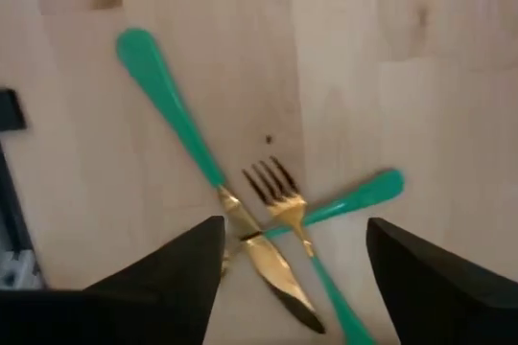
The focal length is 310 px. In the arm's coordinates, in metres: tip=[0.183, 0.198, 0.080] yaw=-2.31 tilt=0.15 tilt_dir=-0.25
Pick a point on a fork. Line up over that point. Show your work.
Fork: pixel (284, 201)
Spot straight below the gripper: (294, 173)
Gap right in the image ≈ -0.006 m
Gap up in the image ≈ -0.017 m
Image right, in the arm's axes = (cos(yaw), sin(yaw)) = (cos(-2.31), sin(-2.31)) = (-0.674, -0.739)
Image up, in the arm's axes = (-sin(yaw), cos(yaw)) = (0.739, -0.674)
Move = gap right × image right + gap up × image up = -0.006 × (-0.674, -0.739) + (-0.017) × (0.739, -0.674) = (-0.009, 0.016) m
New position = tip + move = (0.183, 0.198) + (-0.009, 0.016) = (0.174, 0.214) m
Distance to move = √((-0.009)² + 0.016²) = 0.018 m
Lined up already (within 0.02 m)? 0.018 < 0.02, so yes
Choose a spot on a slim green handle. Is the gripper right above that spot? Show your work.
Slim green handle: pixel (355, 331)
Spot straight below the gripper: (294, 173)
Gap right in the image ≈ 0.045 m
Gap up in the image ≈ -0.110 m
Image right, in the arm's axes = (cos(yaw), sin(yaw)) = (cos(-2.31), sin(-2.31)) = (-0.674, -0.739)
Image up, in the arm's axes = (-sin(yaw), cos(yaw)) = (0.739, -0.674)
Move = gap right × image right + gap up × image up = 0.045 × (-0.674, -0.739) + (-0.110) × (0.739, -0.674) = (-0.112, 0.041) m
New position = tip + move = (0.183, 0.198) + (-0.112, 0.041) = (0.071, 0.239) m
Distance to move = √((-0.112)² + 0.041²) = 0.119 m
Lined up (within 0.02 m)? 0.119 ≥ 0.02, so no
